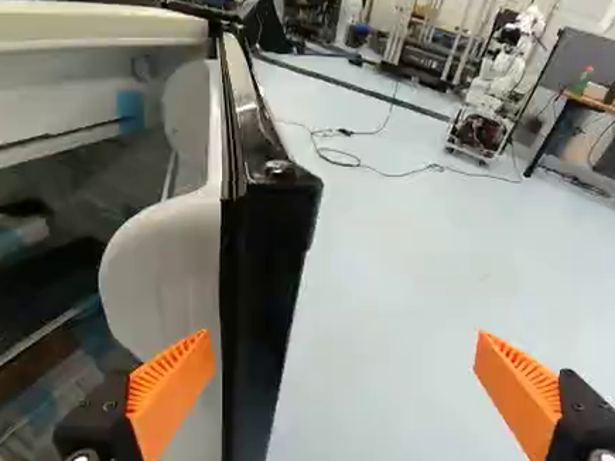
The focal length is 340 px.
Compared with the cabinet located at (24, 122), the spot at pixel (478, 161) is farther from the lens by 8.5 feet.
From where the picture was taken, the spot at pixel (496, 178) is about 9.0 feet away.
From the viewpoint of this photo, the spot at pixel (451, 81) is 17.6 feet away.
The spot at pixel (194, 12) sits 1.6 feet from the camera.
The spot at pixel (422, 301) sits 4.2 feet from the camera.
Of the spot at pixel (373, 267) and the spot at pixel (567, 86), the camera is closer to the spot at pixel (373, 267).
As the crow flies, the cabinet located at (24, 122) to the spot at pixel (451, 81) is 19.7 feet.
